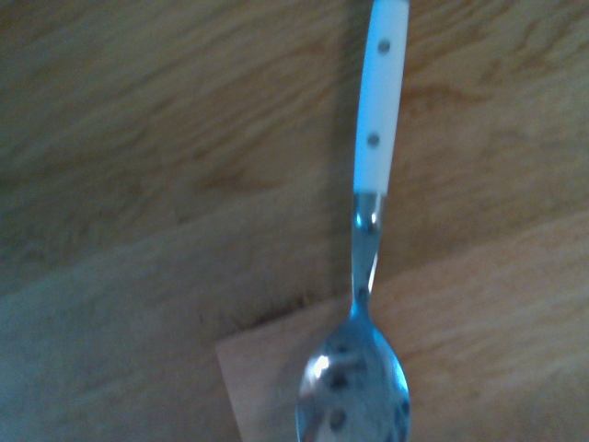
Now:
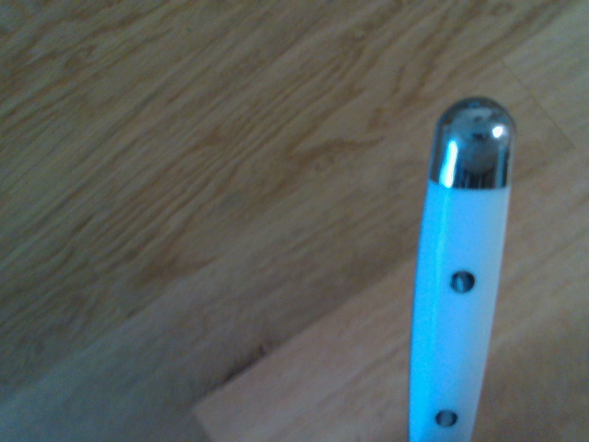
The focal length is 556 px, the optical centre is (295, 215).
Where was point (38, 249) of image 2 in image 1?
[111, 126]
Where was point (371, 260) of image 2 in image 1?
[441, 228]
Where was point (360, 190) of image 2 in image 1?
[451, 153]
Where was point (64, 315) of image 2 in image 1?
[121, 198]
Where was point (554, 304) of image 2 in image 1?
out of view
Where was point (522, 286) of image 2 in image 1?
out of view
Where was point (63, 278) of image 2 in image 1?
[128, 161]
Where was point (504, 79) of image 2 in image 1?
out of view
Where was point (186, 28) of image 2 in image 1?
out of view
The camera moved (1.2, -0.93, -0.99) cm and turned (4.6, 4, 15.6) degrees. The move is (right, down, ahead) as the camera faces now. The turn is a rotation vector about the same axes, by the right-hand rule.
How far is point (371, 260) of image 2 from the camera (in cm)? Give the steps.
Match in image 1: (441, 228)
Lens distortion: small
With the camera's turn undone = (441, 228) rotated by (-4.6, -4, -15.6) degrees = (405, 238)
Disparity in x = 405 - 371 = 34 px
Pixels from centre = 405 - 295 = 110 px
Depth = (focal length * move right - pixels from centre * move ahead) / disparity = (556 * 1.2 - 110 * (-0.99)) / 34 = (667.2 - (-108.9)) / 34 = 776.1 / 34 = 22.8 cm
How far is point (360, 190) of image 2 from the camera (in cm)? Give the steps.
Match in image 1: (451, 153)
Lens distortion: small
With the camera's turn undone = (451, 153) rotated by (-4.6, -4, -15.6) degrees = (393, 165)
Disparity in x = 393 - 360 = 33 px
Pixels from centre = 393 - 295 = 98 px
Depth = (focal length * move right - pixels from centre * move ahead) / disparity = (556 * 1.2 - 98 * (-0.99)) / 33 = (667.2 - (-97.02)) / 33 = 764.22 / 33 = 23.2 cm
